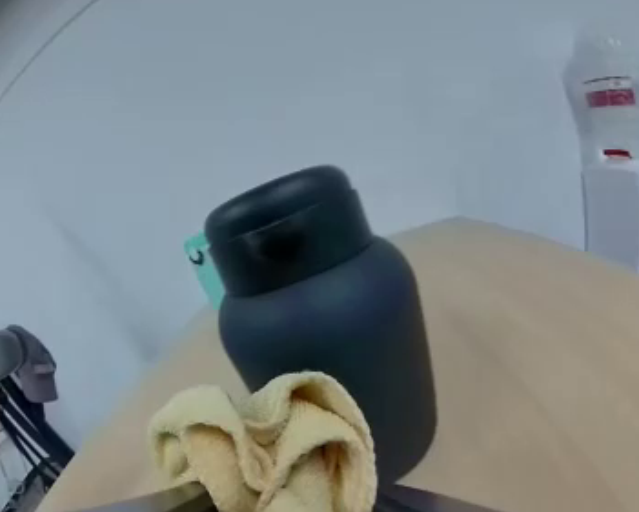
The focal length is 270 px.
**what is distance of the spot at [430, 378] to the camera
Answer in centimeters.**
around 17.0 centimeters

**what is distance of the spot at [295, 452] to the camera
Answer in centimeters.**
around 7.0 centimeters

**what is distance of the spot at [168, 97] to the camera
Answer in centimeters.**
around 96.1 centimeters

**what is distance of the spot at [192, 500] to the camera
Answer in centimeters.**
around 5.7 centimeters

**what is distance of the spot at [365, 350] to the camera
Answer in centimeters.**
around 13.2 centimeters

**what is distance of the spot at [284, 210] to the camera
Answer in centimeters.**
around 13.4 centimeters

